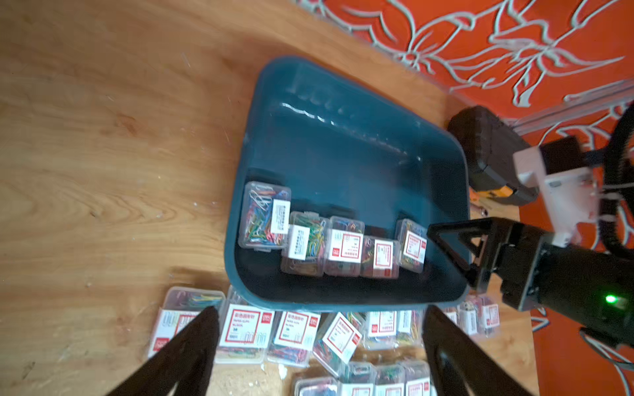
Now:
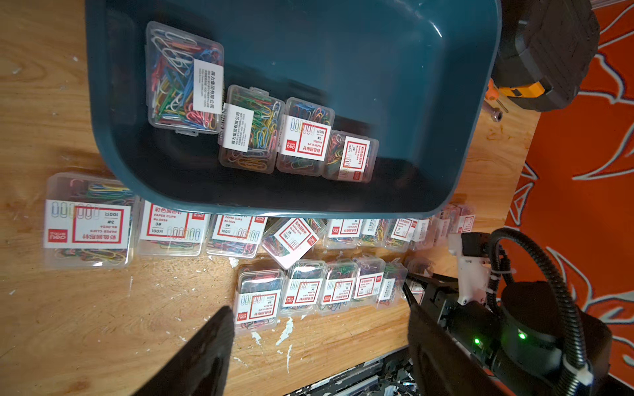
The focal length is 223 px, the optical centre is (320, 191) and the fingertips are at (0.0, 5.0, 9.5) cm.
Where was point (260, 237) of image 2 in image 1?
[312, 342]
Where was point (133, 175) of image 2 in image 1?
[240, 279]
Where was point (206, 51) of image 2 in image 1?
[279, 193]
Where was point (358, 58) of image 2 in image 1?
[373, 185]
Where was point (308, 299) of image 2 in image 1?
out of view
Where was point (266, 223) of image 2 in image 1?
[318, 326]
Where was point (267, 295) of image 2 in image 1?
out of view
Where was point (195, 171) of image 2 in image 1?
[264, 278]
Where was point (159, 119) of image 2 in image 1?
[248, 241]
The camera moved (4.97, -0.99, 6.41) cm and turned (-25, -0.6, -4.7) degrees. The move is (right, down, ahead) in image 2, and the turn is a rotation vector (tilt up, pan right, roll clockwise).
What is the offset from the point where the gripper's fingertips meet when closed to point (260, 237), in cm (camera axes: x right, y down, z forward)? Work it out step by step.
In image 1: (312, 342)
Lens distortion: small
Corrected for the turn = (312, 342) rotated by (25, 0.6, 4.7) degrees = (309, 226)
Disparity in x = 309 - 260 = 49 px
Pixels from centre = 309 - 320 = -11 px
Depth = (focal length · move right - pixels from centre · move ahead) / disparity = (223 · 4.97 - (-11) · 6.41) / 49 = (1108.31 - (-70.51)) / 49 = 1178.82 / 49 = 24.1 cm
Right of the camera ≈ -6.6 cm
Down from the camera ≈ 4.7 cm
From the fingertips = (right, down, depth) - fingertips = (-6.6, 4.7, 24.1) - (0.0, 5.0, 9.5) = (-6.6, -0.3, 14.6) cm
Between the fingers? no
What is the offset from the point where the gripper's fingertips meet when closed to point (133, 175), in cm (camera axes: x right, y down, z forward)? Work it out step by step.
In image 1: (240, 279)
Lens distortion: small
Corrected for the turn = (240, 279) rotated by (25, 0.6, 4.7) degrees = (245, 171)
Disparity in x = 245 - 133 = 112 px
Pixels from centre = 245 - 320 = -75 px
Depth = (focal length · move right - pixels from centre · move ahead) / disparity = (223 · 4.97 - (-75) · 6.41) / 112 = (1108.31 - (-480.75)) / 112 = 1589.06 / 112 = 14.2 cm
Right of the camera = (x - centre x) · depth / focal length = (133 - 320) · 14.2 / 223 = -11.9 cm
Down from the camera = (y - centre y) · depth / focal length = (175 - 191) · 14.2 / 223 = -1.0 cm
From the fingertips = (right, down, depth) - fingertips = (-11.9, -1.0, 14.2) - (0.0, 5.0, 9.5) = (-11.9, -6.0, 4.7) cm
Between the fingers? no
